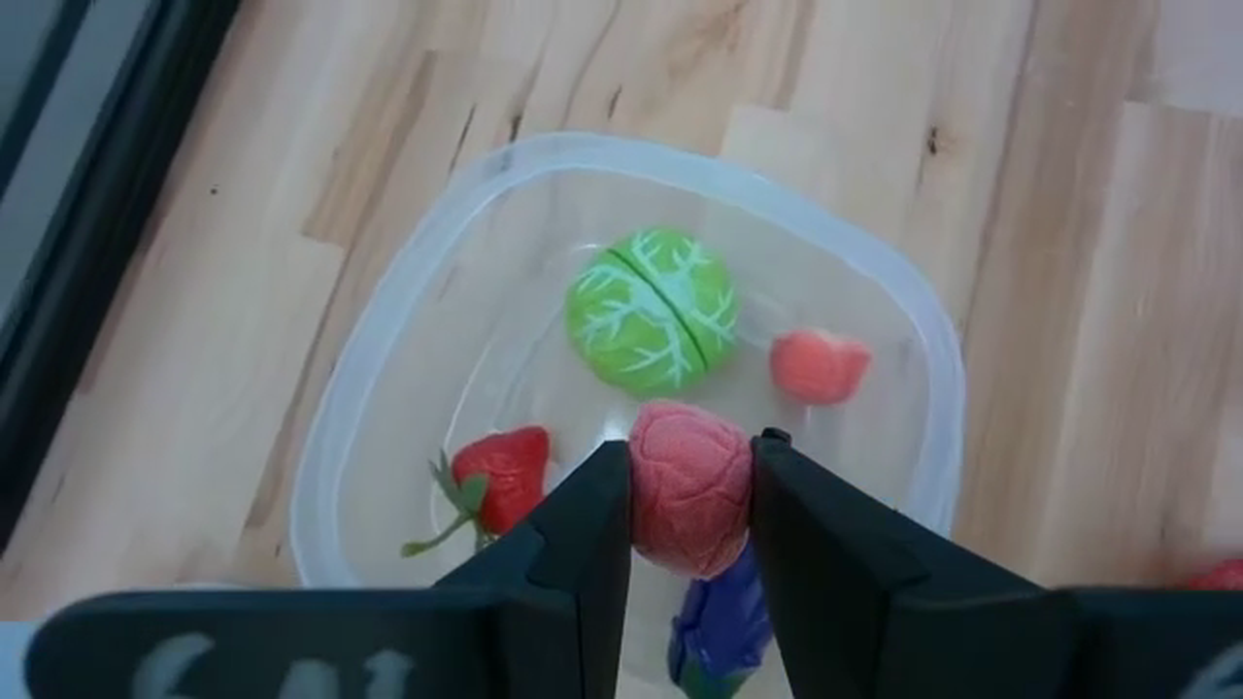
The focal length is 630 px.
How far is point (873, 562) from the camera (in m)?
0.063
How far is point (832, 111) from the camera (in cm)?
23.1
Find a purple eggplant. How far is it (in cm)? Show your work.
Position in the image: (723, 628)
Endpoints: (684, 602), (766, 643)
Size in pixels = sqrt((766 - 684)^2 + (643 - 602)^2) = 92 px
True size: about 2.5 cm
Distance = focal length * true size / size in pixels = 630 * 2.5 / 92 = 17.1 cm
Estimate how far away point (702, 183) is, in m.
0.189
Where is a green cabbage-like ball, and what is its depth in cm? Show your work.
Position in the image: (649, 299)
Endpoints: (588, 362), (720, 263)
Size in pixels = sqrt((720 - 588)^2 + (362 - 263)^2) = 165 px
True size: about 4.8 cm
Distance = focal length * true size / size in pixels = 630 * 4.8 / 165 = 18.3 cm
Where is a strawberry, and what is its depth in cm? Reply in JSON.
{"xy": [490, 482], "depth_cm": 18.6}
